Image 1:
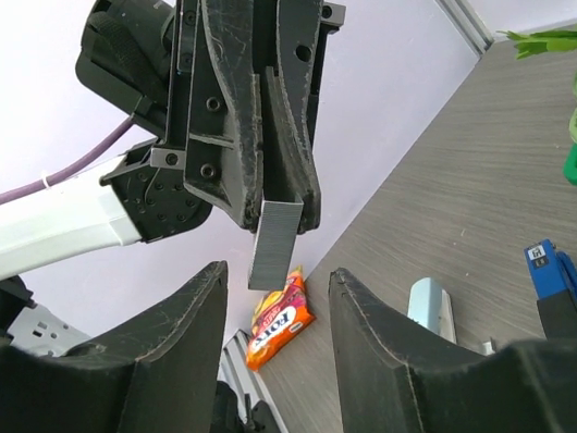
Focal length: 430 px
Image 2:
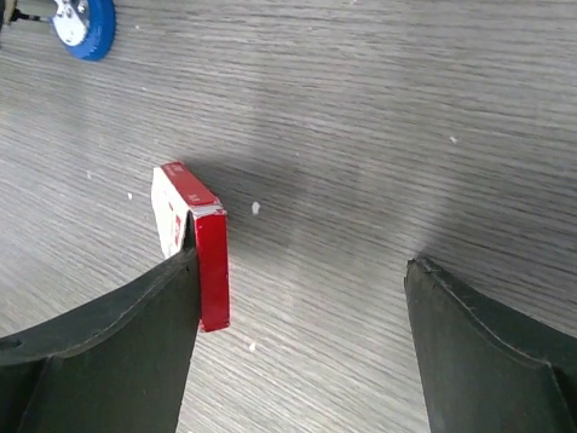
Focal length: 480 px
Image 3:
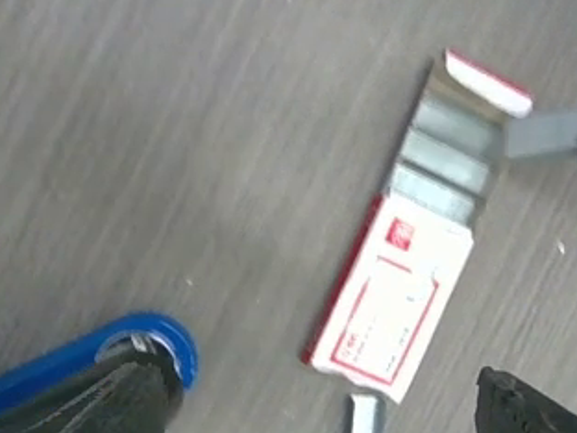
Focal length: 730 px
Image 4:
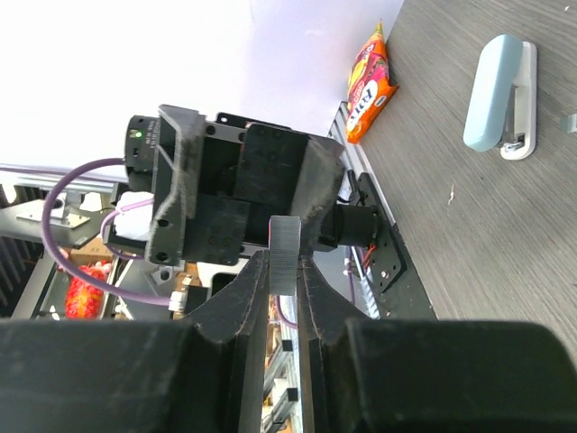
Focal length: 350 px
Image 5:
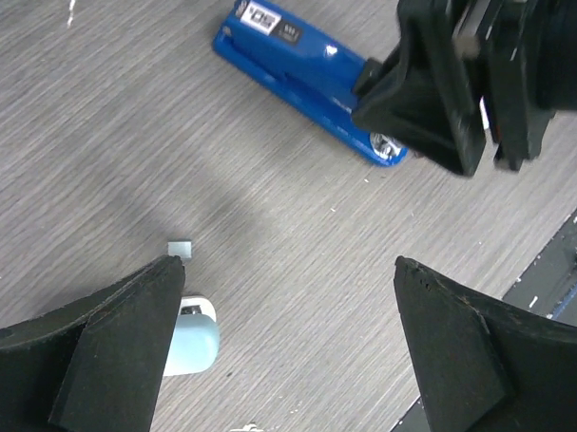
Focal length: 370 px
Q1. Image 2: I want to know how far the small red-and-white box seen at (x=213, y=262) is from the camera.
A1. 0.146 m

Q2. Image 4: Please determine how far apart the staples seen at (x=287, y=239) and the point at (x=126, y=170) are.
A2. 0.194 m

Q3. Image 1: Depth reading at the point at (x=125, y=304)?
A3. 0.733 m

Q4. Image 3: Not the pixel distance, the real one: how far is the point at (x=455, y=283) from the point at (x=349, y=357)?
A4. 0.052 m

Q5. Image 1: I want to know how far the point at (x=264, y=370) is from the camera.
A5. 0.660 m

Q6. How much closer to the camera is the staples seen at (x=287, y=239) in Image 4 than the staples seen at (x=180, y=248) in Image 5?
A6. 0.092 m

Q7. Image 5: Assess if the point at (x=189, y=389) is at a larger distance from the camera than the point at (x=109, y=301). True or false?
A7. true

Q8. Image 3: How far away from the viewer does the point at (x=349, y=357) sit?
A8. 0.261 m

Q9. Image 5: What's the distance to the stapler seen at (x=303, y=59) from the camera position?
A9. 0.210 m

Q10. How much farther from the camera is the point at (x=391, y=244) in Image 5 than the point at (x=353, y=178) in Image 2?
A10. 0.132 m

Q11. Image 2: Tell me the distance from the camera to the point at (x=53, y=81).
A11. 0.254 m

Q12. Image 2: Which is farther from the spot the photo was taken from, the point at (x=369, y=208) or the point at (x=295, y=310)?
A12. the point at (x=295, y=310)

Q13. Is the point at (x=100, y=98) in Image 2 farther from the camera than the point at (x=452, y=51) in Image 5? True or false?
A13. true

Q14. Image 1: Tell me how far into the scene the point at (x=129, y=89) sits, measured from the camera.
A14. 0.267 m

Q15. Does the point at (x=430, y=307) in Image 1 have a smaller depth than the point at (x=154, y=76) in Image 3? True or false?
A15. false

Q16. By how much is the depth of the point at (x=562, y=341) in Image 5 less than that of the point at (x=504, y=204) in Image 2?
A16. 0.069 m

